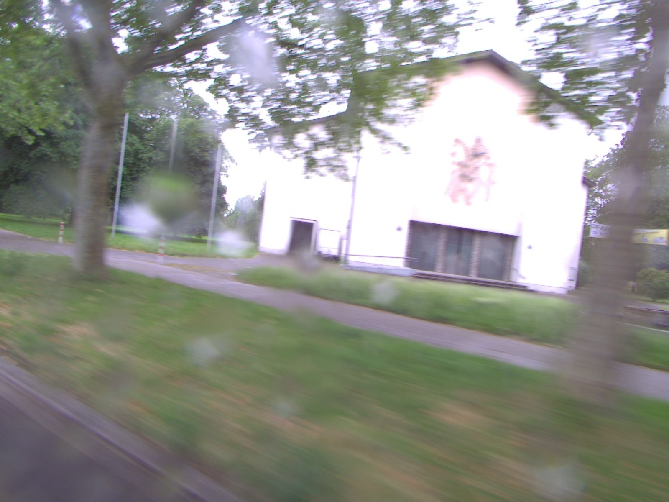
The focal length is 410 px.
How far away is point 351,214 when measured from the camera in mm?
28568

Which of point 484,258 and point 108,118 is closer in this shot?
point 108,118

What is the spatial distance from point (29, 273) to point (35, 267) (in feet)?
4.33

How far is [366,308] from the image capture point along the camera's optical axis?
1018cm

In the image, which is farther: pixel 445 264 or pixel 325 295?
pixel 445 264

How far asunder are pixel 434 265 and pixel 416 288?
54.5 ft

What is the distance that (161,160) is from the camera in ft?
104

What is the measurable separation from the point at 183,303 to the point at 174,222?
25.6 metres

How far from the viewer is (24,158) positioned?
3072cm

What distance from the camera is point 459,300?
1117 cm

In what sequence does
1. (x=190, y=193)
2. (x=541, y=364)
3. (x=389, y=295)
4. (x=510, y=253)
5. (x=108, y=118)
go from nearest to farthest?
(x=541, y=364)
(x=108, y=118)
(x=389, y=295)
(x=510, y=253)
(x=190, y=193)

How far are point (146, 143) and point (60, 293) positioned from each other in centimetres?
2971

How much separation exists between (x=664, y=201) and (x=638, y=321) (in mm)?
976

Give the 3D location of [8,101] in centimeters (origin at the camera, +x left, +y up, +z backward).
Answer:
(1895, 838, -2547)

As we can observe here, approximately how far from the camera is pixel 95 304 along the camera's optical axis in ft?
22.5

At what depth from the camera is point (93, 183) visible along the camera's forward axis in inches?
329

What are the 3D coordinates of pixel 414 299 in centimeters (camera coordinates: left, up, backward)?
(-210, -123, -1067)

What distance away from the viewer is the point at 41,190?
30.7m

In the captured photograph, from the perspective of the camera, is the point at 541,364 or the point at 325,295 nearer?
the point at 541,364

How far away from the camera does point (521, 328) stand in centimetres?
881

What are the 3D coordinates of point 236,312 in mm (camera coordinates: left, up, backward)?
(1725, -1043, -7378)

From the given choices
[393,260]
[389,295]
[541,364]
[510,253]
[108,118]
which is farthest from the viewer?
[510,253]

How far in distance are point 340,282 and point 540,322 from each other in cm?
542
